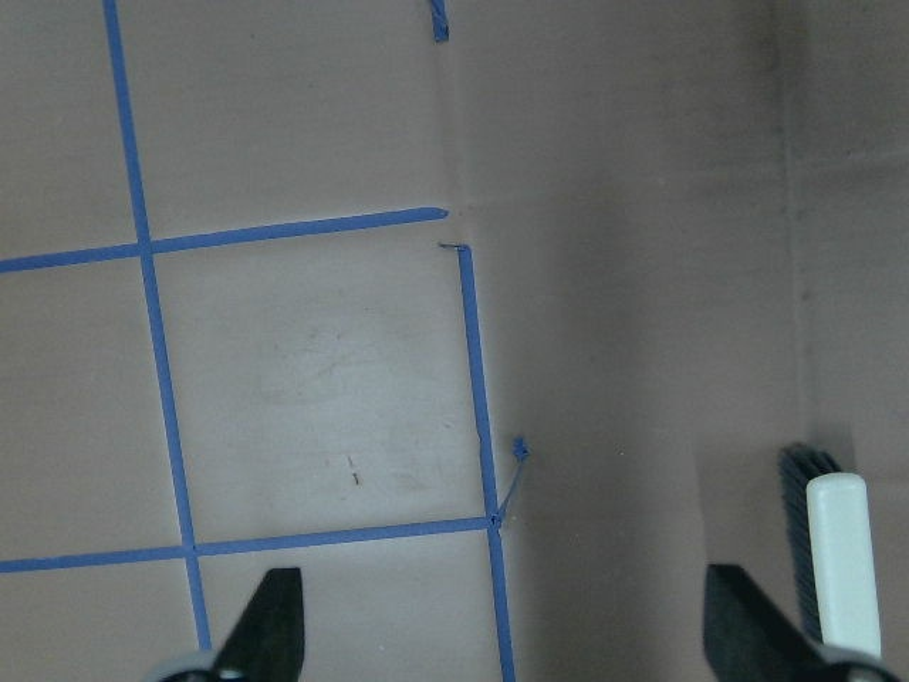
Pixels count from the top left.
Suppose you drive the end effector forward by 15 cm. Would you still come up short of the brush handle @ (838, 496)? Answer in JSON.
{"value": true}
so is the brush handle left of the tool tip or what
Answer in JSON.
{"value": false}
